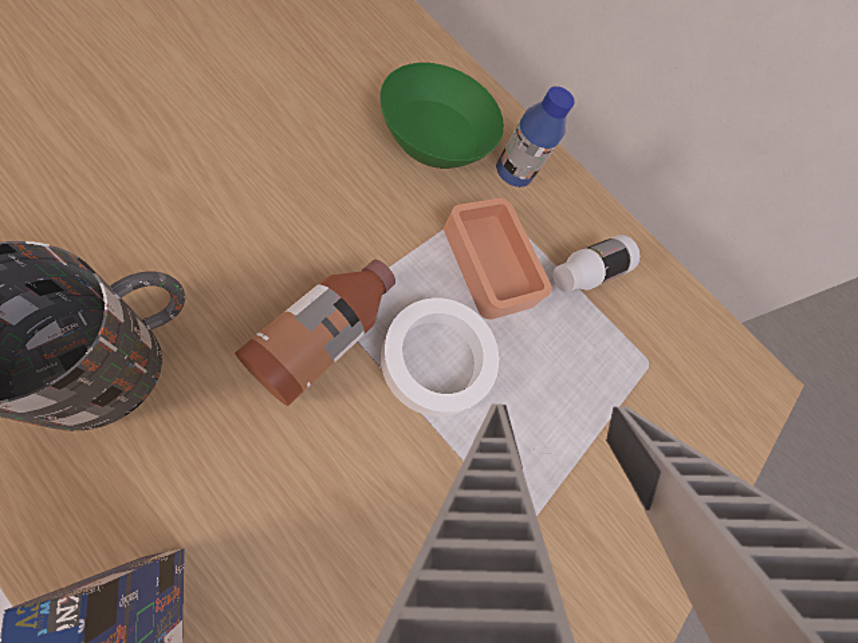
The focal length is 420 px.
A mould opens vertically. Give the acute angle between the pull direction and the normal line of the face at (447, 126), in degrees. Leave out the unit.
0

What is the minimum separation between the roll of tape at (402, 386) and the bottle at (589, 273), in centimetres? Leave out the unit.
10.9

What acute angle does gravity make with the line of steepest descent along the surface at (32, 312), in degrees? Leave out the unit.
1

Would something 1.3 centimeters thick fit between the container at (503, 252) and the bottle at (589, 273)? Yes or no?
yes

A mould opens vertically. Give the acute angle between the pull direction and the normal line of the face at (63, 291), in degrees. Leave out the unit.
89

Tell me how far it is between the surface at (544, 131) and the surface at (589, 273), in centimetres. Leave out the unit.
15.6

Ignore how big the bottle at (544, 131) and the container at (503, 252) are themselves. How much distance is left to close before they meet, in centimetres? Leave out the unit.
5.7

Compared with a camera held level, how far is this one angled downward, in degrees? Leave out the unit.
64

